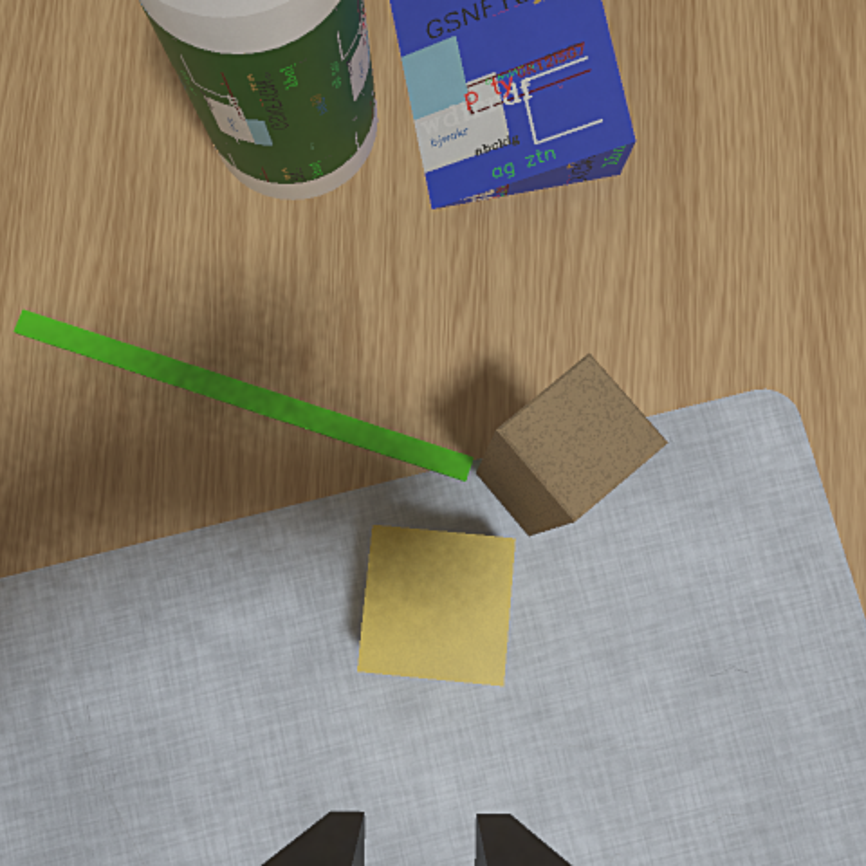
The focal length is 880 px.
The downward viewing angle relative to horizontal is 81 deg.
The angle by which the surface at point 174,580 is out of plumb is 90 deg.
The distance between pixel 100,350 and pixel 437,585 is 16.5cm.
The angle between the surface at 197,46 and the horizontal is 90 deg.
